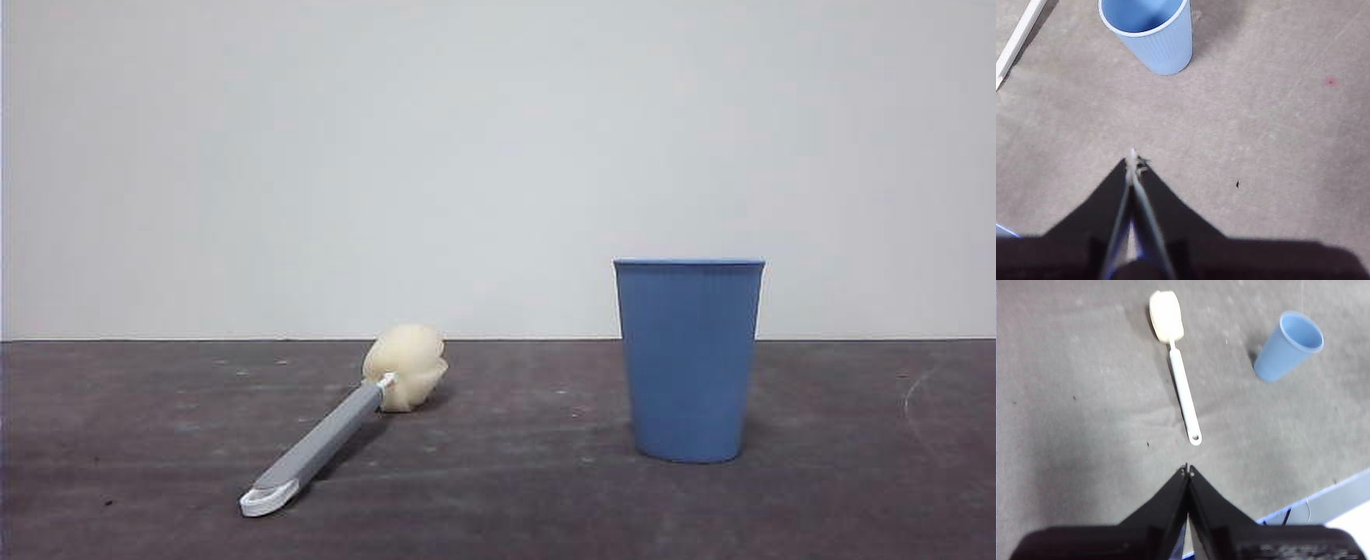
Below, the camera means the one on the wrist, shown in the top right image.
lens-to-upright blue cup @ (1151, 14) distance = 0.394m.
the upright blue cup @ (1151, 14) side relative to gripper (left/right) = Right.
